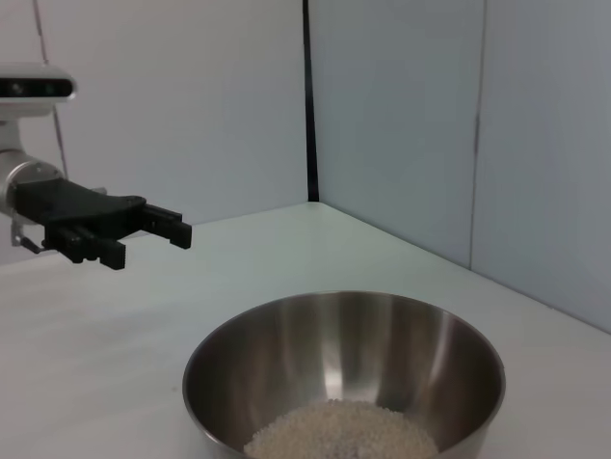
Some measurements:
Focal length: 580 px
Say the depth of the surface at column 511, row 271. Reply in plain English.

In camera coordinates, the surface at column 511, row 271 has a depth of 70.2cm.

Give the 3D distance separating the bowl located at column 345, row 374 and the surface at column 303, row 236. Reply in plain English.

Straight-line distance, the bowl located at column 345, row 374 to the surface at column 303, row 236: 41.8cm.

Which one's further back, the bowl located at column 345, row 374 or the surface at column 525, row 344? Reply in plain English.

Of the bowl located at column 345, row 374 and the surface at column 525, row 344, the one with the larger depth is the surface at column 525, row 344.

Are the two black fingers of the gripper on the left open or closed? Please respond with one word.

Open

Is the surface at column 211, row 240 nearer the camera than the surface at column 355, row 310, or is it the reverse? Reply in plain English.

Of the surface at column 211, row 240 and the surface at column 355, row 310, the lower depth value goes to the surface at column 355, row 310.

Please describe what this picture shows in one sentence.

A metal bowl containing white, rice-like grains rests on a white surface enclosed by pale panels, while a robotic arm with a black two-fingered gripper extends from the left.

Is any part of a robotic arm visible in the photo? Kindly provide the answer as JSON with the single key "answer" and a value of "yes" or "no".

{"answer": "yes"}

